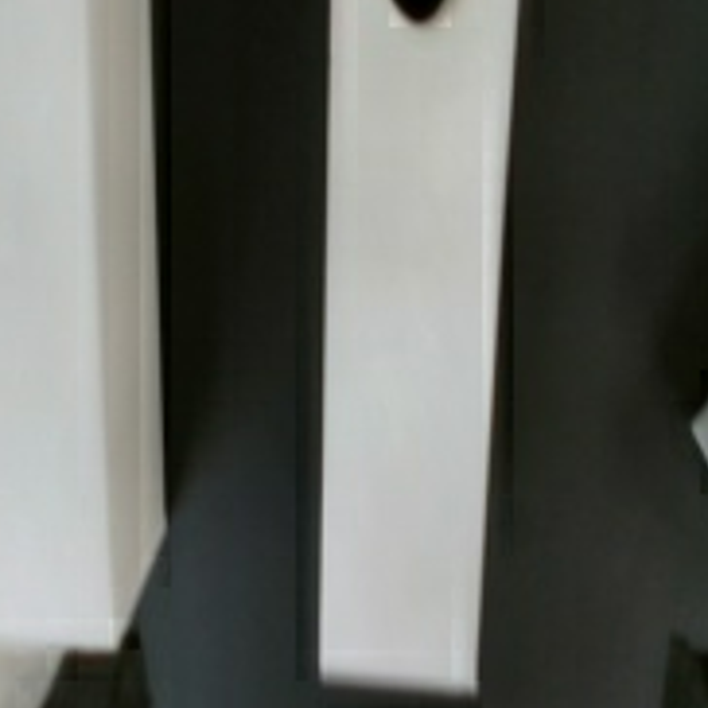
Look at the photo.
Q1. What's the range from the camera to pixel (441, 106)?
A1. I'd say 0.102 meters.

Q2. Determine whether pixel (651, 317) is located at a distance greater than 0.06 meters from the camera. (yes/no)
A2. Yes.

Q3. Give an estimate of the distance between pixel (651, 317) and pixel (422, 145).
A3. Roughly 0.067 meters in a straight line.

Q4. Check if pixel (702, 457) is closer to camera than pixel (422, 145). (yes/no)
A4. No.

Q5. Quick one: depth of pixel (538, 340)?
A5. About 0.139 meters from the camera.

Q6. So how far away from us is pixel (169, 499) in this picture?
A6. The depth is 0.149 meters.

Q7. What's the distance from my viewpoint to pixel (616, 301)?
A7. About 0.137 meters from the camera.

